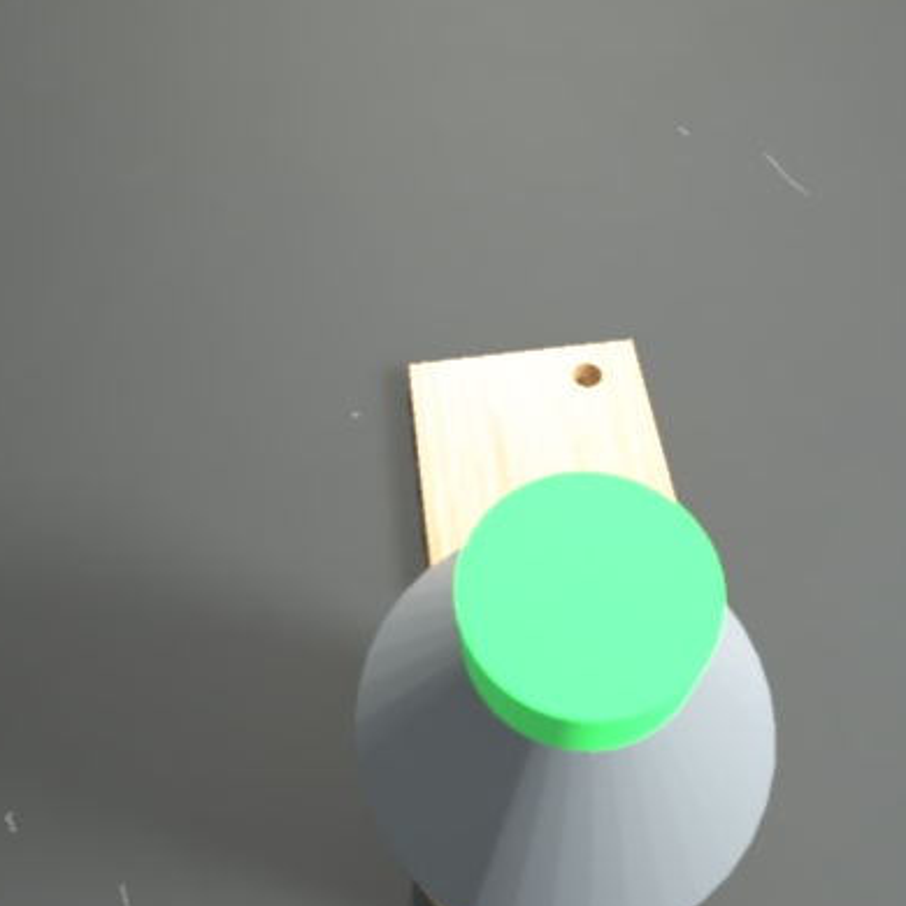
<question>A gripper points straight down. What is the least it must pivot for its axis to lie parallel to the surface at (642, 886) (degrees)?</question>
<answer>~32°</answer>
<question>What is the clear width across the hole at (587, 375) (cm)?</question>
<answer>~1.1 cm</answer>
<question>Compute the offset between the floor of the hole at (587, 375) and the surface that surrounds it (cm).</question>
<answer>~0.9 cm</answer>
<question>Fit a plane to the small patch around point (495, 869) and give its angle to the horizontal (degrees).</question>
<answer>~58°</answer>
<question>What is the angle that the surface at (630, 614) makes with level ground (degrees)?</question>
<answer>~0°</answer>
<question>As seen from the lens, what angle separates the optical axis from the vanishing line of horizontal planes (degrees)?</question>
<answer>~58°</answer>
